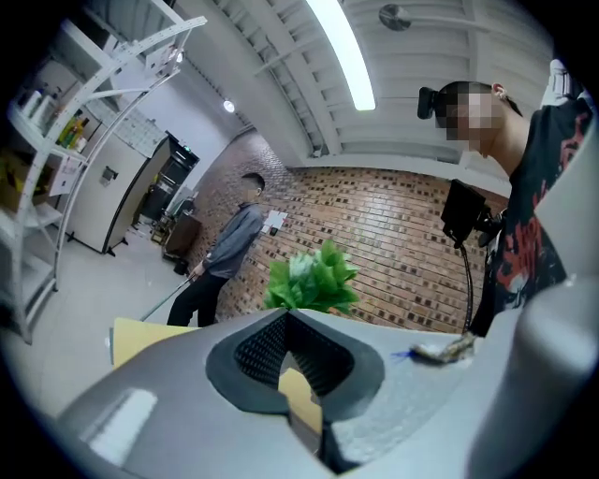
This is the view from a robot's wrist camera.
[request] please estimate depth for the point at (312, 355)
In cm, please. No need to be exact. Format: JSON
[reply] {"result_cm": 8}
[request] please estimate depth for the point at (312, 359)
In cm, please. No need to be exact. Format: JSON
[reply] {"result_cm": 8}
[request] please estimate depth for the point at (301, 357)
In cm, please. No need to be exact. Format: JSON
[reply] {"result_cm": 9}
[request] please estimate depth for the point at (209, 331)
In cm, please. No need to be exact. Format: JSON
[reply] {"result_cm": 6}
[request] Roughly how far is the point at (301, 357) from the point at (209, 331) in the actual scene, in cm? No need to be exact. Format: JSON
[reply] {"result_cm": 7}
